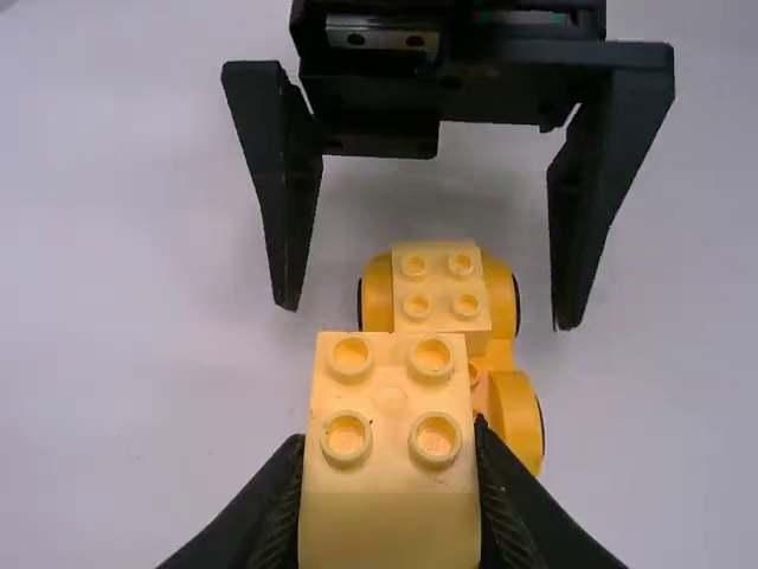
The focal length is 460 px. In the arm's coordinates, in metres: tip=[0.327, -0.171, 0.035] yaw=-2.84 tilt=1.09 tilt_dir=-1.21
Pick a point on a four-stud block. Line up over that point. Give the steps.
Four-stud block: pixel (390, 438)
Going straight down, the gripper lands at: (391, 456)
Gap right in the picture: about 0.001 m
Gap up in the picture: about 0.000 m
Picture right, in the arm's axes = (cos(yaw), sin(yaw)) = (cos(-2.84), sin(-2.84)) = (-0.955, -0.297)
Picture up, in the arm's axes = (-sin(yaw), cos(yaw)) = (0.297, -0.955)
Move = gap right * picture right + gap up * picture up = 0.001 * (-0.955, -0.297) + 0.000 * (0.297, -0.955) = (-0.001, 0.000) m
Target = tip + move = (0.327, -0.171) + (-0.001, 0.000) = (0.326, -0.171) m
Distance to move = sqrt((-0.001)^2 + 0.000^2) = 0.001 m
Lined up already (within 0.02 m)? 0.001 < 0.02, so yes
